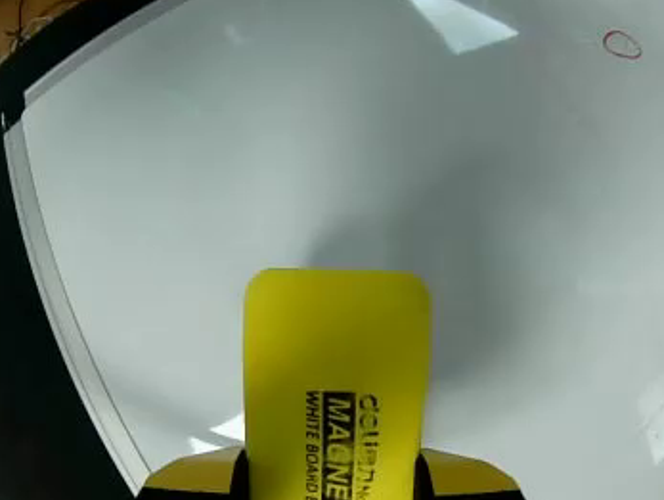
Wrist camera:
Operator: How far off is the point at x=98, y=159 from whoever took this picture in m? Answer in JSON.
Robot: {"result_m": 0.185}
Operator: From where the camera is, is the point at x=224, y=376 the more distant one compared to the point at x=10, y=125? Answer in JSON.
Robot: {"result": false}
Operator: How far back from the lens is the point at x=211, y=267 in m? Answer in JSON.
Robot: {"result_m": 0.175}
Operator: The point at x=542, y=167: more than 0.27 m from the lens or not? Answer in JSON.
Robot: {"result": false}
Operator: How far off is the point at x=479, y=217 from whoever took this picture in m? Answer in JSON.
Robot: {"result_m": 0.176}
Operator: How far does the point at x=123, y=104 lie from the point of view of this shot in m? Answer in JSON.
Robot: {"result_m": 0.190}
Operator: How far do you reckon the point at x=479, y=217 is from the point at x=98, y=159 in m? Answer in JSON.
Robot: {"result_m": 0.194}
